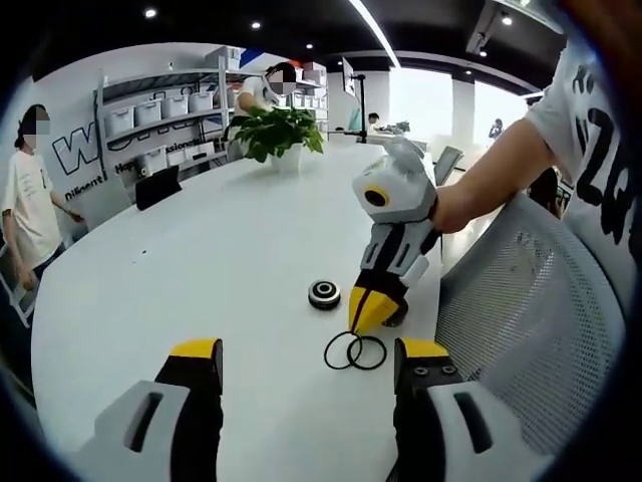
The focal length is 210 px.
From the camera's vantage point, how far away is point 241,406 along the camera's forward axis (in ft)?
0.521

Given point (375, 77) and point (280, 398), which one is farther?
point (375, 77)

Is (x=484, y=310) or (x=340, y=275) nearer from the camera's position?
(x=484, y=310)

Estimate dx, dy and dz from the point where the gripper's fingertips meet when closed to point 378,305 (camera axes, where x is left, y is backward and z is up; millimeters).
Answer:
(-52, -71, 2)

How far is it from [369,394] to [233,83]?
11.349 ft

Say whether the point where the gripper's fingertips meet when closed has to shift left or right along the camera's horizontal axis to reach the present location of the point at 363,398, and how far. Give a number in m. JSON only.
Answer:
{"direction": "right", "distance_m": 0.042}

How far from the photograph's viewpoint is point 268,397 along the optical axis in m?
0.171

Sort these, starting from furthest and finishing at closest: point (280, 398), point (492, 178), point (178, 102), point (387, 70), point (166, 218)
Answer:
1. point (387, 70)
2. point (178, 102)
3. point (166, 218)
4. point (492, 178)
5. point (280, 398)

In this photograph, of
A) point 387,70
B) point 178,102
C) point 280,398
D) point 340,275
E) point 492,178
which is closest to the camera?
point 280,398

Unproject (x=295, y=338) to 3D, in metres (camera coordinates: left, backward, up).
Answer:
(0.027, -0.233, -0.111)

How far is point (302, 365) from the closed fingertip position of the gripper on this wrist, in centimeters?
11.6

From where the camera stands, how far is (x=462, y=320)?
0.745 feet

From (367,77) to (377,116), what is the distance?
1.368 metres

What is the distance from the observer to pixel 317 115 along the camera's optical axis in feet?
12.513

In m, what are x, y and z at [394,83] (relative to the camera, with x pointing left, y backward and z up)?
(-1.861, -3.834, 3.924)

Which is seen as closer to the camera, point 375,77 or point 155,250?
point 155,250

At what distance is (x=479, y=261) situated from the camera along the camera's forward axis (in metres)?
0.246

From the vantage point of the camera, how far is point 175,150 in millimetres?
2034

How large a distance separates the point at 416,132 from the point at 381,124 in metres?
0.868

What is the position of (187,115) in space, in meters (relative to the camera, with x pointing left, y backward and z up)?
(1.332, -1.552, 1.305)

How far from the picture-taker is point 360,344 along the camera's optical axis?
0.224 metres

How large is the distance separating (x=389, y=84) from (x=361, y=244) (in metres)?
5.502

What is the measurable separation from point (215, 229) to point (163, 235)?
167 mm

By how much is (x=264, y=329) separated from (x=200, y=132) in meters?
2.958

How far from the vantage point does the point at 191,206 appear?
0.613 metres

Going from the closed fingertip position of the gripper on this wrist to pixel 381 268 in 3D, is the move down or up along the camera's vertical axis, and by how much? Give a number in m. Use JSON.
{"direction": "up", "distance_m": 0.033}

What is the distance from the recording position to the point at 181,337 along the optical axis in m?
0.221
